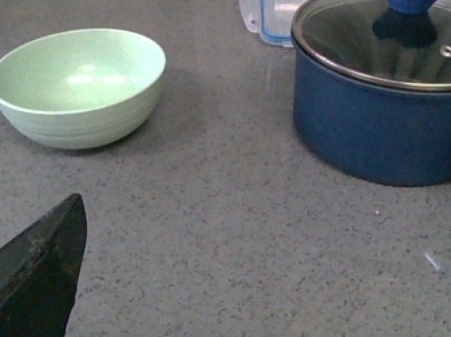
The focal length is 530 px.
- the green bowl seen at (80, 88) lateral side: left
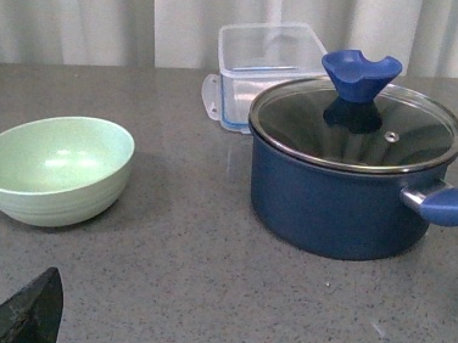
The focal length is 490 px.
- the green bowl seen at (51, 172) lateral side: left
